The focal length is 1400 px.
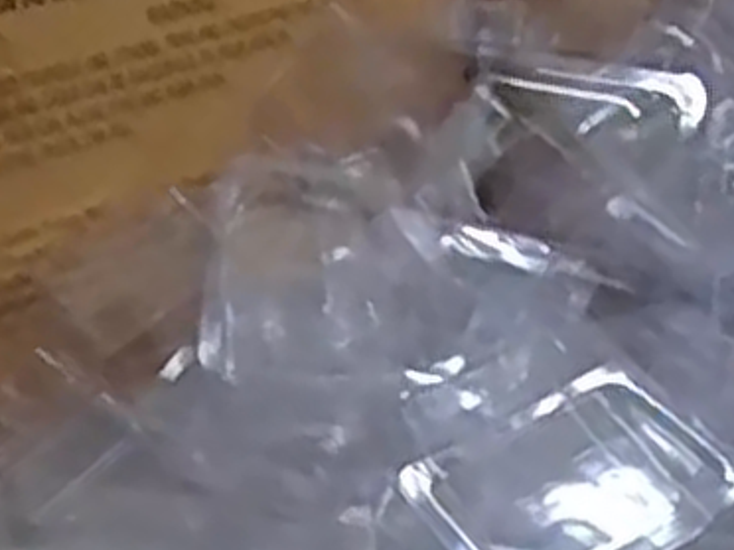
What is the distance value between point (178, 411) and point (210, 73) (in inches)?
6.40

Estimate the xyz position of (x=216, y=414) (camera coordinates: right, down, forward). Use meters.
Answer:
(-0.057, 0.053, 0.527)

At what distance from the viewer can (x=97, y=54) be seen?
575 mm

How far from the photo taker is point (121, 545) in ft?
1.705

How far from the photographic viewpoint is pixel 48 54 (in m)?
0.564

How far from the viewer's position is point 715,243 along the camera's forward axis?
487 mm

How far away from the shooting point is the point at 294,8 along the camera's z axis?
61.5 cm

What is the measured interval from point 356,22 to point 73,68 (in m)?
0.132

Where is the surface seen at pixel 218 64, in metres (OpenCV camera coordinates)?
(-0.065, -0.092, 0.608)

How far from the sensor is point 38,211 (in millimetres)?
593

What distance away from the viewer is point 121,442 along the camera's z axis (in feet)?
1.708

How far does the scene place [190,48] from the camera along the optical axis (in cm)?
59.7

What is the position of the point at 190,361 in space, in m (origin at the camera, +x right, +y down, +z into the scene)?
(-0.067, 0.033, 0.529)

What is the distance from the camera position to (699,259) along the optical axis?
0.489 m
